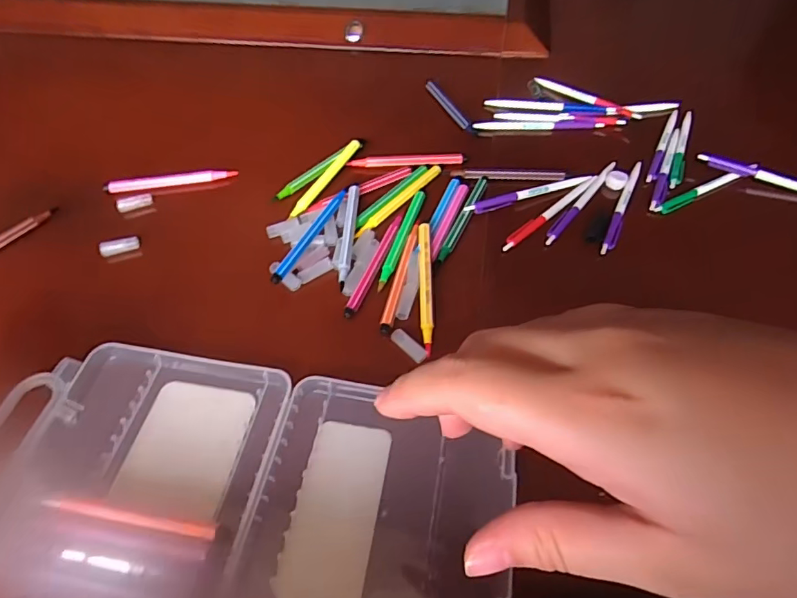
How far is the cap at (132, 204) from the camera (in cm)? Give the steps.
Opposite edges: (116, 207), (153, 199)
Physical size parallel to the image plane ≈ 3.7 cm
Size in the image = √((153 − 116)² + (207 − 199)²) = 38 px
Focal length ≈ 500 px
Distance = focal length × physical size / size in the image = 500 × 3.7 / 38 = 48.7 cm
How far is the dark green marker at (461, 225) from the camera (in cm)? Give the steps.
Opposite edges: (485, 178), (439, 263)
Physical size parallel to the image plane ≈ 9.1 cm
Size in the image = √((485 − 439)² + (263 − 178)²) = 97 px
Distance = focal length × physical size / size in the image = 500 × 9.1 / 97 = 46.9 cm
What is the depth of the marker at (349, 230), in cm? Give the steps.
Opposite edges: (353, 184), (340, 290)
Physical size parallel to the image plane ≈ 9.5 cm
Size in the image = √((353 − 340)² + (290 − 184)²) = 107 px
Distance = focal length × physical size / size in the image = 500 × 9.5 / 107 = 44.4 cm
